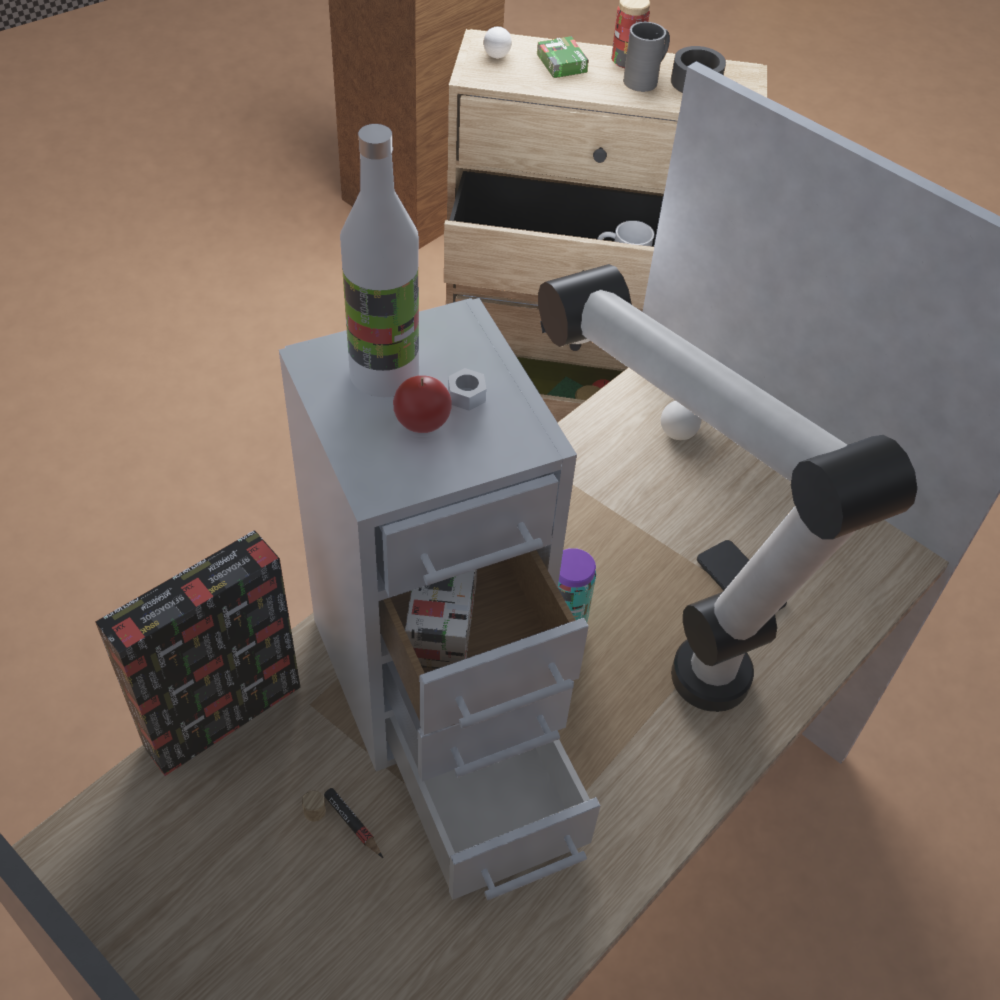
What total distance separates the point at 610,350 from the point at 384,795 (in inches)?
25.54

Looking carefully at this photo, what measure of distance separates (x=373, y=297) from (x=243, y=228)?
2.302 metres

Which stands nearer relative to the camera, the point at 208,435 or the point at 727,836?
the point at 727,836

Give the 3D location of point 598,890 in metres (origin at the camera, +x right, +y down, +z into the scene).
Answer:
(0.124, 0.491, 1.510)

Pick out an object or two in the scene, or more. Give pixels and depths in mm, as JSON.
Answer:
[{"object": "ball", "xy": [679, 422], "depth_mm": 1954}, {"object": "box", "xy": [204, 651], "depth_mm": 1456}]

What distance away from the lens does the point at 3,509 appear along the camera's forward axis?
2.679 meters

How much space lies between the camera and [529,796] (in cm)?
156.4

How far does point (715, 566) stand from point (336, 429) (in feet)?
2.560

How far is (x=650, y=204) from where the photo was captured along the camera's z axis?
247.3 cm

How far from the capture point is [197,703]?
1.519 meters

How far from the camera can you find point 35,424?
9.326ft

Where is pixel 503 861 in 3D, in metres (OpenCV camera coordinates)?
(0.004, 0.436, 1.448)

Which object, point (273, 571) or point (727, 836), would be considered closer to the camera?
point (273, 571)

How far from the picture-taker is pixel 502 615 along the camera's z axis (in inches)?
56.23

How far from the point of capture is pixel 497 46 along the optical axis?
2325 mm

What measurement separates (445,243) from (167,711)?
1.205 meters

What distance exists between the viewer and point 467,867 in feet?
4.638
